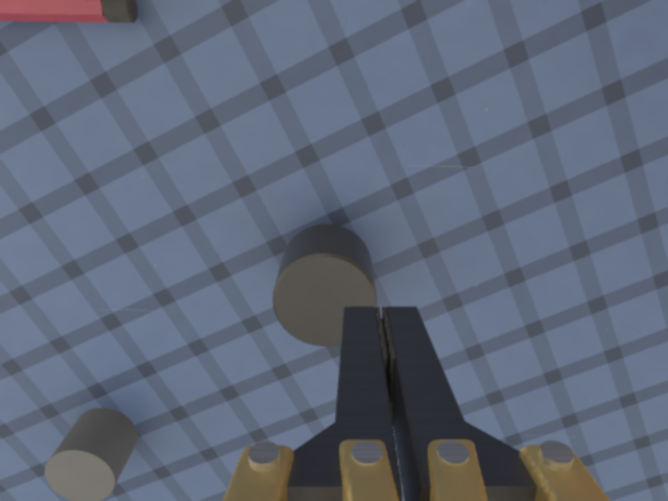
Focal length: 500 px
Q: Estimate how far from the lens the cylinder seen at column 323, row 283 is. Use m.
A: 0.219
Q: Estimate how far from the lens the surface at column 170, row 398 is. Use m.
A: 0.295
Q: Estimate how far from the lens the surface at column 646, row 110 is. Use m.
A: 0.231
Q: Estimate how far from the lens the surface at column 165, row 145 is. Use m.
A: 0.239
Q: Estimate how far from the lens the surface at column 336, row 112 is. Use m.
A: 0.233
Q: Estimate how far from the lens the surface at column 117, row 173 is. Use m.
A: 0.245
